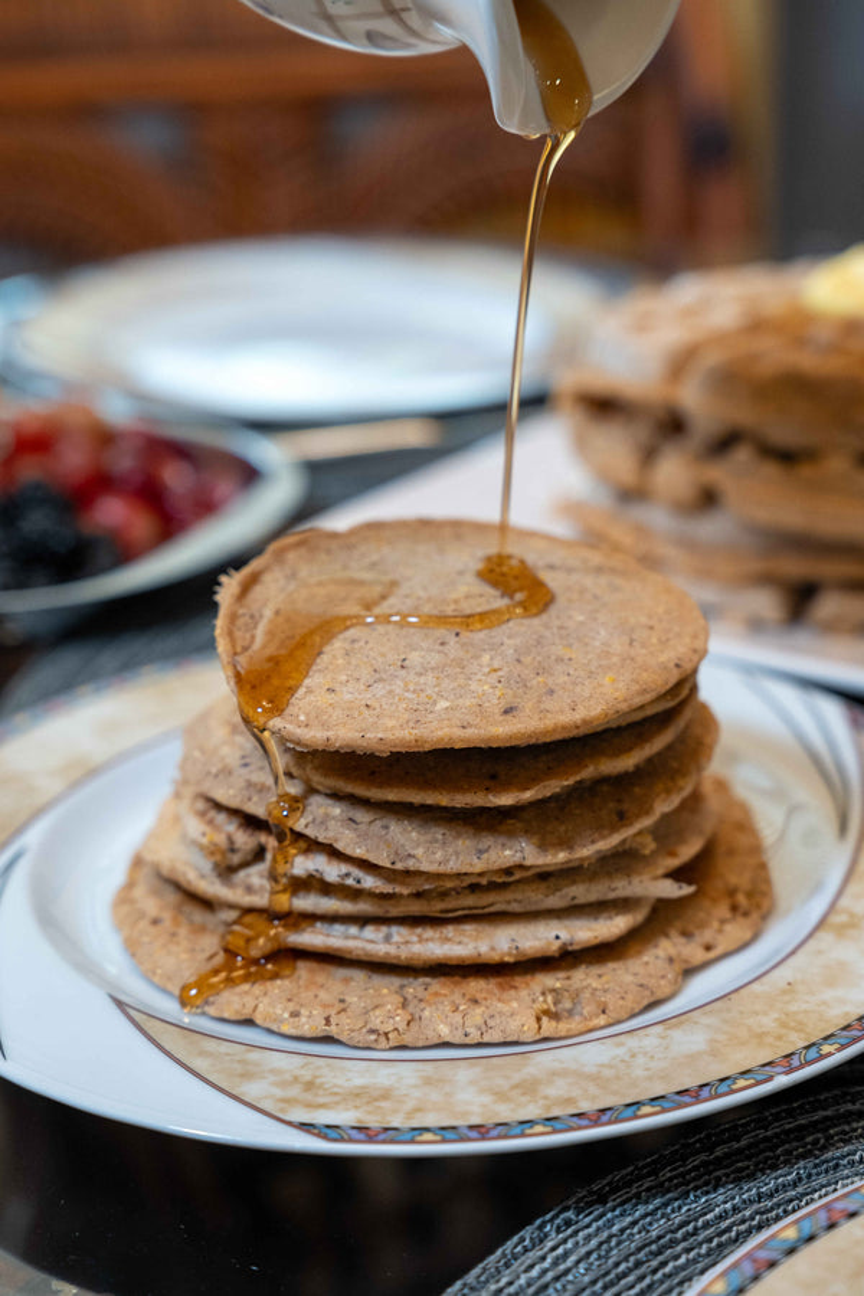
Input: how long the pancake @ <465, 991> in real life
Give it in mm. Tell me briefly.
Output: 123 millimetres.
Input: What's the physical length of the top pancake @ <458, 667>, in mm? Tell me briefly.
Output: close to 103 millimetres
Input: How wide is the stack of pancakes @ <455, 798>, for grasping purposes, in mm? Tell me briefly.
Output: Maybe 120 millimetres.
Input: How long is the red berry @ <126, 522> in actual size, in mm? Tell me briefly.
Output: I make the red berry @ <126, 522> about 27 millimetres.
